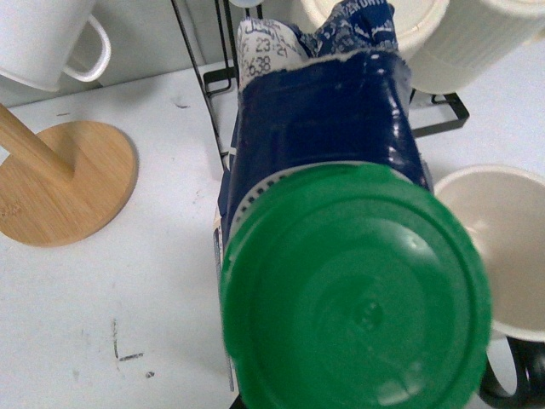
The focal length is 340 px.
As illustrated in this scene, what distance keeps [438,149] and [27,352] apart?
0.363m

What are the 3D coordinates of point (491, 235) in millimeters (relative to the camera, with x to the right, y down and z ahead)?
(156, 18, 240)

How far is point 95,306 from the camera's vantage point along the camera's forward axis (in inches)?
9.95

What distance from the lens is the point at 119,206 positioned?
28.3 cm

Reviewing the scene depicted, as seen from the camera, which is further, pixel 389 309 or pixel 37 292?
pixel 37 292

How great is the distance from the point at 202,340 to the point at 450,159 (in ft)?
0.829

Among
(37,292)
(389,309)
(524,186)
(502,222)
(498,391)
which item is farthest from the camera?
(37,292)

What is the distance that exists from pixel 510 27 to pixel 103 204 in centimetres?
30.0

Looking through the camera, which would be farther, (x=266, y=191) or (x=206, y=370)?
(x=206, y=370)

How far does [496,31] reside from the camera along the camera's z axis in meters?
0.186

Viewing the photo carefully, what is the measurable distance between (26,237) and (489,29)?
34.9cm

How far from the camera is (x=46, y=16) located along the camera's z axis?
18.9 cm

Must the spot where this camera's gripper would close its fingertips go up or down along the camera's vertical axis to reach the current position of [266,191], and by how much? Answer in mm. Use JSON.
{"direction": "up", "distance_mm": 25}

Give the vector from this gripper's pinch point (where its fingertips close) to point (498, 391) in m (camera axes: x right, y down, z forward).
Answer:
(0.109, 0.073, 0.074)

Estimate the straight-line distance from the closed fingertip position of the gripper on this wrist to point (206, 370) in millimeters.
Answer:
161

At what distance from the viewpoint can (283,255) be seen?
0.057 metres

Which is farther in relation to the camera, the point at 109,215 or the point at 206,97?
the point at 206,97

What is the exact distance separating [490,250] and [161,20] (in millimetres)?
320

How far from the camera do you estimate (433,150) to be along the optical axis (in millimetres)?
302

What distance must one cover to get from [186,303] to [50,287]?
0.110 metres

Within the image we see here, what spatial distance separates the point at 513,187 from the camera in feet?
0.696

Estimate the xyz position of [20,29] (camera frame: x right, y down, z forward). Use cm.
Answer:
(-13.7, -9.8, 18.4)

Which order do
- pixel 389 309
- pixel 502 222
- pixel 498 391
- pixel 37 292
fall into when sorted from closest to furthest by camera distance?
1. pixel 389 309
2. pixel 498 391
3. pixel 502 222
4. pixel 37 292

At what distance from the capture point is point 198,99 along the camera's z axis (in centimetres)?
34.3

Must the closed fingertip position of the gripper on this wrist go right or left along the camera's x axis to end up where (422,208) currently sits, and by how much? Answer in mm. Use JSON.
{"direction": "right", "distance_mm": 16}

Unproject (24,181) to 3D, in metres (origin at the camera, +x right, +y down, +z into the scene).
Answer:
(-0.216, -0.024, 0.293)

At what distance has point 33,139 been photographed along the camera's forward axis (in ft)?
0.813
